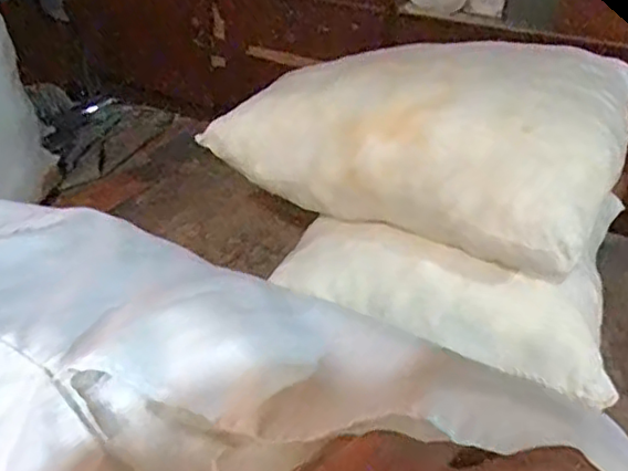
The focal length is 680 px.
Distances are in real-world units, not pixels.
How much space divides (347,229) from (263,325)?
2.229ft

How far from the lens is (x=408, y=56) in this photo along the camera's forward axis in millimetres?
1087

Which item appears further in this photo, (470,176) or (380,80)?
(380,80)

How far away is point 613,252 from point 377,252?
1.835ft

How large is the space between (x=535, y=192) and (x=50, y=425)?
763 millimetres

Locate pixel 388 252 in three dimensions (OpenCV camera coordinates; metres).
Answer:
(0.108, 0.025, 0.982)

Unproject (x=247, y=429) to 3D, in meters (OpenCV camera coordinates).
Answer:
(-0.029, 0.083, 0.291)

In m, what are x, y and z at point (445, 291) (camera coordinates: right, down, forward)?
(0.184, 0.078, 0.958)

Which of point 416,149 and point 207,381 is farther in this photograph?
point 416,149

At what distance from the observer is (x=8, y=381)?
1.014 feet

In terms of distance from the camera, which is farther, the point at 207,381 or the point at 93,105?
the point at 93,105

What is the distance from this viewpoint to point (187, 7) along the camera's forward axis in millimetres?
1816

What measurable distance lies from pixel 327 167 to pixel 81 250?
0.667 metres

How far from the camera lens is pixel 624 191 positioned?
1318mm

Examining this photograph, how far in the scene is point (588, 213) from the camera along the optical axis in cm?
90.3

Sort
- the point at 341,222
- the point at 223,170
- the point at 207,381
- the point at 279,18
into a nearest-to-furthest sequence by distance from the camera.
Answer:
1. the point at 207,381
2. the point at 341,222
3. the point at 223,170
4. the point at 279,18

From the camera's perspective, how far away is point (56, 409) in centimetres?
29.5

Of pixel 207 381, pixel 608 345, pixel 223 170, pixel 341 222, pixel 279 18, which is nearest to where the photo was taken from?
pixel 207 381

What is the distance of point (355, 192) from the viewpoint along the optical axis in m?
1.012

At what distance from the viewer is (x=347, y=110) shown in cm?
104.0

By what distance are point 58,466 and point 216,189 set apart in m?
1.282

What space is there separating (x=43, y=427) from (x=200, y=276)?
12.7 cm

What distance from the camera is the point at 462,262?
957 millimetres
